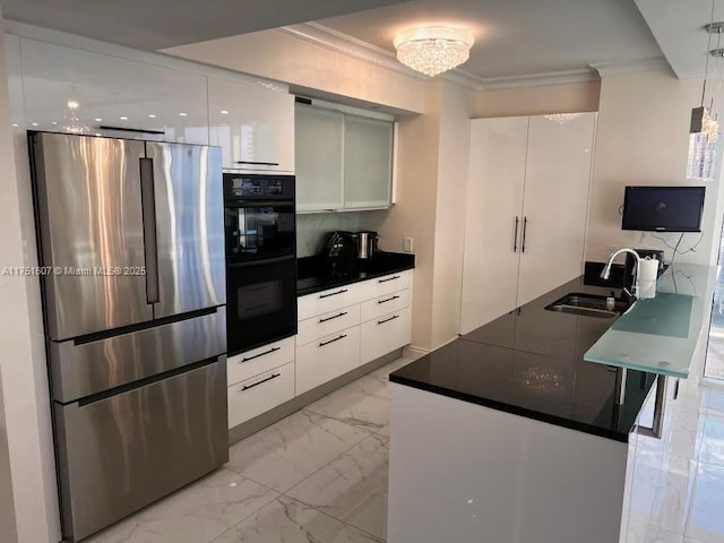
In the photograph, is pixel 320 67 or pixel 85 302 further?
pixel 320 67

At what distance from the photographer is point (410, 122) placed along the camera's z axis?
4582 millimetres

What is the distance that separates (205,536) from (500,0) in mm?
2960

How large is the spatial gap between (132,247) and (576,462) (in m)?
1.94

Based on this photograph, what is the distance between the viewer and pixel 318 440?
3.34m

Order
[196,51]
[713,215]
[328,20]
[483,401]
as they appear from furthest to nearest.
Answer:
[713,215] → [328,20] → [196,51] → [483,401]

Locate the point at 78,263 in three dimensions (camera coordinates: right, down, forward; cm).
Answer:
(-116, -3, 221)

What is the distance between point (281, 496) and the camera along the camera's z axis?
276 cm

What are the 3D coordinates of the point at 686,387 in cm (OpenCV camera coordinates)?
(186, 67, 310)

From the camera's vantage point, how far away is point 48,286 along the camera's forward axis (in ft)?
7.09

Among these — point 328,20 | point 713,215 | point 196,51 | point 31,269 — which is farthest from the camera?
point 713,215

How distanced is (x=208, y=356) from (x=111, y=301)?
25.0 inches

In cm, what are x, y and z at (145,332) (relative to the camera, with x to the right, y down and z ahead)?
(-100, 28, 249)

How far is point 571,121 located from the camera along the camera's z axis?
4.34 metres

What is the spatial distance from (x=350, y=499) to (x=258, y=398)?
0.89 meters

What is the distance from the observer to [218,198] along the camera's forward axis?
2742 millimetres

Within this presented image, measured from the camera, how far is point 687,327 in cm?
202

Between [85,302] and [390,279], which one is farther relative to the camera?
[390,279]

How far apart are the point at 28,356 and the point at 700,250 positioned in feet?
13.9

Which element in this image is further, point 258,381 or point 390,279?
point 390,279

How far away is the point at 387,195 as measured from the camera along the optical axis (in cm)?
468

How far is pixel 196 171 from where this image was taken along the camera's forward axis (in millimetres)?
2605

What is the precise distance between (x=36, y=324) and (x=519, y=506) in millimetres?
1945
